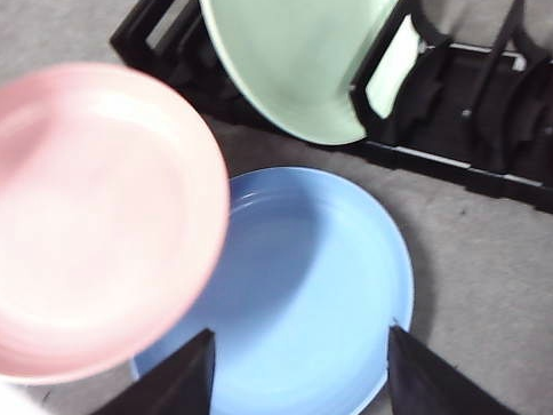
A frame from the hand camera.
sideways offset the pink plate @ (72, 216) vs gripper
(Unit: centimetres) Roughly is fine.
Roughly 14 cm to the left for the pink plate @ (72, 216).
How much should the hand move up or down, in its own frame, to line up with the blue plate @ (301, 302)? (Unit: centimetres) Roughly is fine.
The up/down offset of the blue plate @ (301, 302) from the tool axis, in gripper coordinates, is 11 cm down.
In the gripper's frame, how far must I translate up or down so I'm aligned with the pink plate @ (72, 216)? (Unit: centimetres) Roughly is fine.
The TCP, moving up or down in the gripper frame to center on the pink plate @ (72, 216), needs to go 4 cm down.
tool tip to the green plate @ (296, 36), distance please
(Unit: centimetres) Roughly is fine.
Around 29 cm to the green plate @ (296, 36).
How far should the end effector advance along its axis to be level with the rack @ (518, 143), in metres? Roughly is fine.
Close to 0.25 m.
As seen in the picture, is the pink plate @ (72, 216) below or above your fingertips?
The pink plate @ (72, 216) appears above the fingertips in the picture.
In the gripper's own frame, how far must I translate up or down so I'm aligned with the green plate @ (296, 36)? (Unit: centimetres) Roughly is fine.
For the arm to point straight at the green plate @ (296, 36), its up/down shift in the gripper's own frame is 6 cm up.
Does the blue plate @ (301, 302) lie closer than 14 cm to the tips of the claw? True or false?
False.
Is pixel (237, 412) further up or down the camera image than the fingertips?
Pixel (237, 412) is further down in the camera image.
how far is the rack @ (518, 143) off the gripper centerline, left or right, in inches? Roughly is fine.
Roughly 6 in to the right for the rack @ (518, 143).
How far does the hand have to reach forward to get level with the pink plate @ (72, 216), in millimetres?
The pink plate @ (72, 216): 197 mm.
